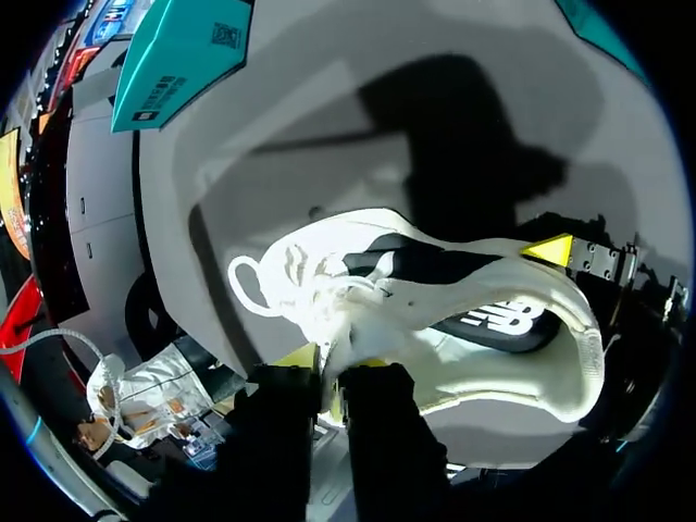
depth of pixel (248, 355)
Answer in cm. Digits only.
40.6

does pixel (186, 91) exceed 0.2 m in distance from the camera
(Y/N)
Y

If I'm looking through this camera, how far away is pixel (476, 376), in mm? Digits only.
117

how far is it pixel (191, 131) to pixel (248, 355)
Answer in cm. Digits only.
44.0

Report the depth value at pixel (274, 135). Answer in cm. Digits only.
22.2

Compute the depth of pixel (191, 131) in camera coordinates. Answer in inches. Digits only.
11.8

